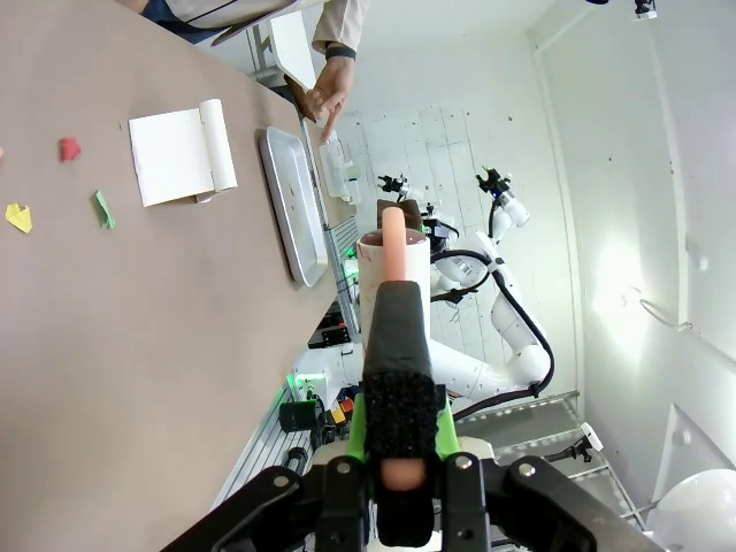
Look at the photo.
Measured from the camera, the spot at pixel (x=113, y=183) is 35.7 centimetres away.
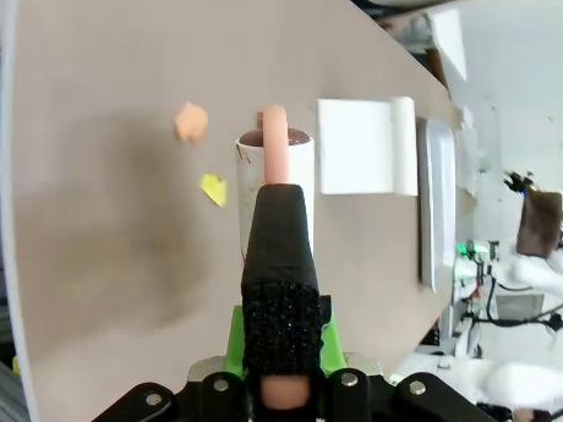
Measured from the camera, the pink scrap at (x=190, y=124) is 30.7 centimetres away.
